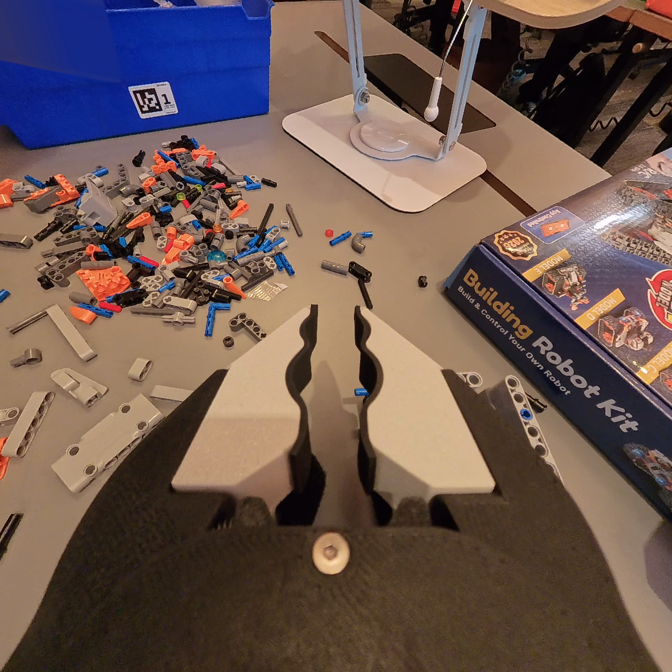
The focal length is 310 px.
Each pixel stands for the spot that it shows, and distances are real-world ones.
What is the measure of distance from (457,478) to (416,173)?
37.4cm

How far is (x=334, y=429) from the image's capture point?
0.675 ft

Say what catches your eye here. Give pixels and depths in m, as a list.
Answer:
- blue bin (189,55): 0.317 m
- axle (366,294): 0.261 m
- grey table (426,248): 0.304 m
- blue printed kit box (607,308): 0.202 m

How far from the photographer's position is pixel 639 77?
2413mm

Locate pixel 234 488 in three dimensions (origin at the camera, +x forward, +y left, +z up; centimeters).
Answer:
(6.2, 2.0, -3.1)

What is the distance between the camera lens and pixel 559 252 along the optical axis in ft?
0.737

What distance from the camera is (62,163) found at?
12.46 inches

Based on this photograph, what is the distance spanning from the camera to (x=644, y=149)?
2.029 metres

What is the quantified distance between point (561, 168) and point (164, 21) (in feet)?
1.535

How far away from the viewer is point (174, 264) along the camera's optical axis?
256 millimetres

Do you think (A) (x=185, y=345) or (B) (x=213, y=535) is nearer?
(B) (x=213, y=535)

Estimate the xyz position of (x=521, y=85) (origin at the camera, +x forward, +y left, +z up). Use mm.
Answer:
(2086, -1228, 1659)

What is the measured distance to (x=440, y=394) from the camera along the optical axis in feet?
0.279

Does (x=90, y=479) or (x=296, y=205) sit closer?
(x=90, y=479)

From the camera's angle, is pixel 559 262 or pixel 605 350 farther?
pixel 559 262

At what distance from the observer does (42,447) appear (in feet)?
0.601

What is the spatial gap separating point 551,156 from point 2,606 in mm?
634

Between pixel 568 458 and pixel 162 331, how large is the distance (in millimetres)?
298
